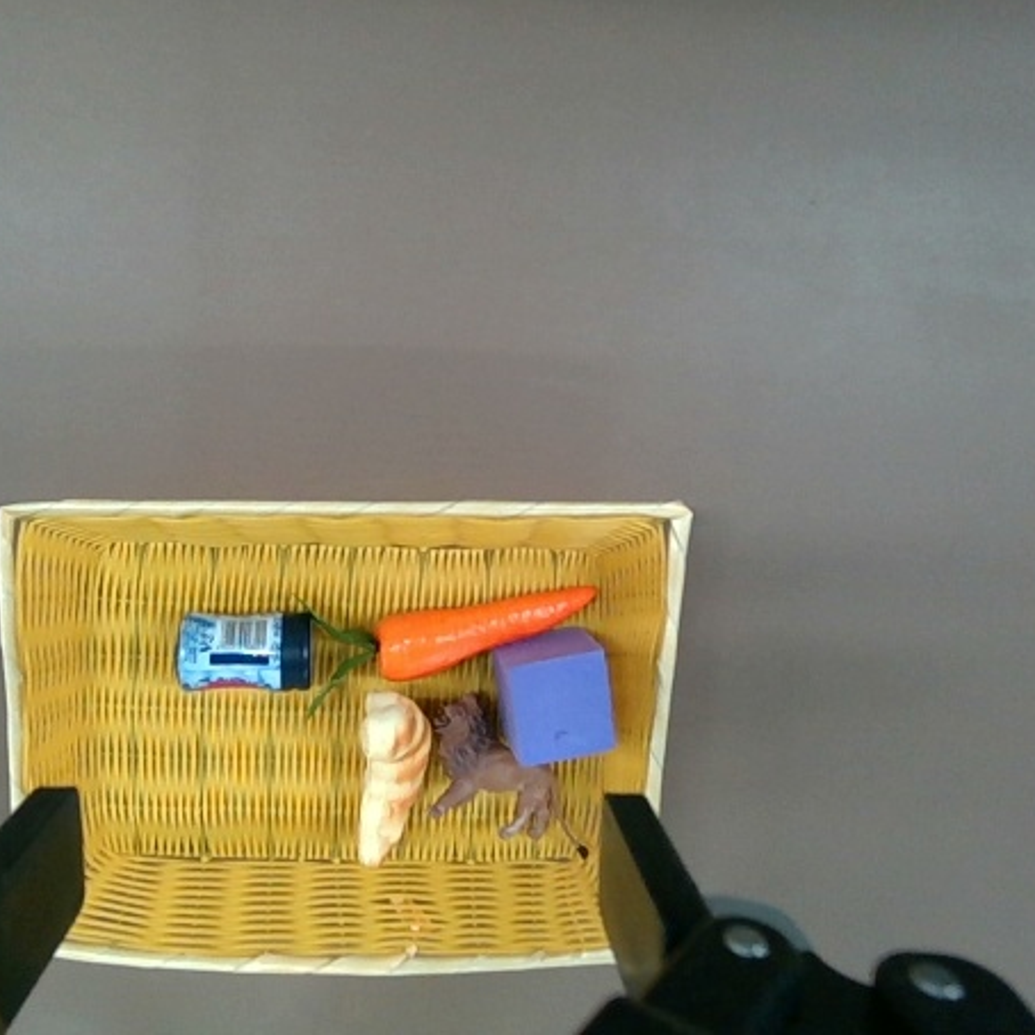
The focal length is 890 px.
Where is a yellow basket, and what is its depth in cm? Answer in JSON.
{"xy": [224, 865], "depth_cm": 58.1}
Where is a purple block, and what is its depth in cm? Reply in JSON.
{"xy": [552, 680], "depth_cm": 51.1}
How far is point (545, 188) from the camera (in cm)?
52.9
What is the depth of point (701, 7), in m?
0.517
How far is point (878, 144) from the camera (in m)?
0.534
